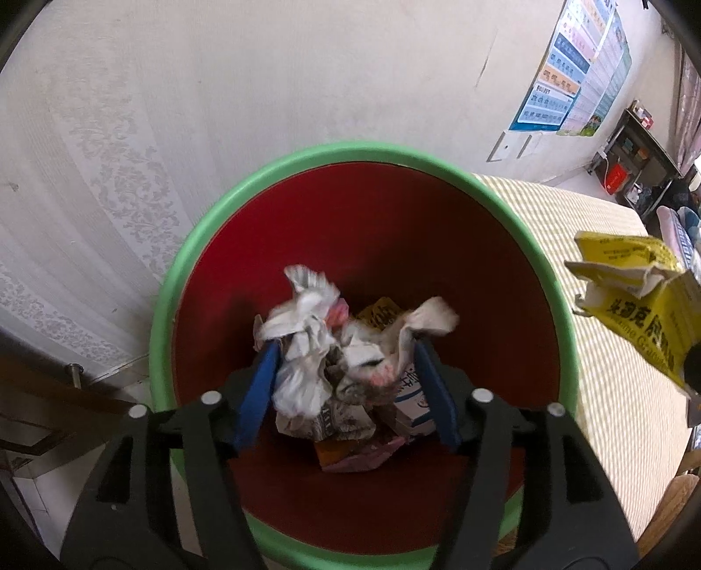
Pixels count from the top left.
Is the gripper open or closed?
It is open.
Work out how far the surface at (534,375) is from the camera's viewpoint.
142 millimetres.
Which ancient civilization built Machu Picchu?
The Inca.
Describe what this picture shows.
A gripper with two black and blue fingers is over a round, green-rimmed container with a dark red inside that holds crumpled paper and wrappers, beside a striped surface and a pale wall with posters on it.
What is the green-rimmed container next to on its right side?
It is next to a surface with a pale striped covering.
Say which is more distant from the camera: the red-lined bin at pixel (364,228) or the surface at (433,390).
The red-lined bin at pixel (364,228).
